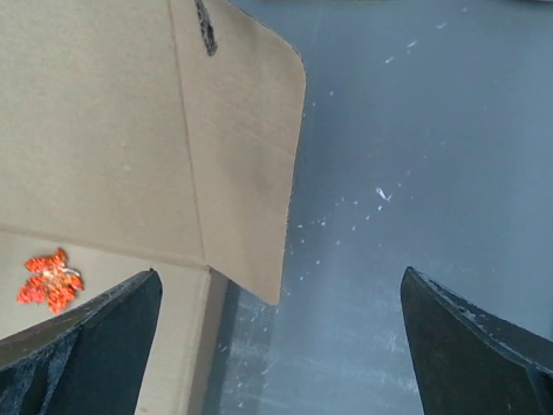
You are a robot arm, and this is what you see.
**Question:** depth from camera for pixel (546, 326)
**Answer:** 0.319 meters from the camera.

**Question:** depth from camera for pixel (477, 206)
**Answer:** 0.336 meters from the camera.

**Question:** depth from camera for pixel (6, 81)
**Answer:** 0.208 meters from the camera.

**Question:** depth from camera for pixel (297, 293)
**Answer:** 0.338 meters from the camera.

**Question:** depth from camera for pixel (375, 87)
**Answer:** 0.356 meters from the camera.

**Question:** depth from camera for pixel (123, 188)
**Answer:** 0.263 meters from the camera.

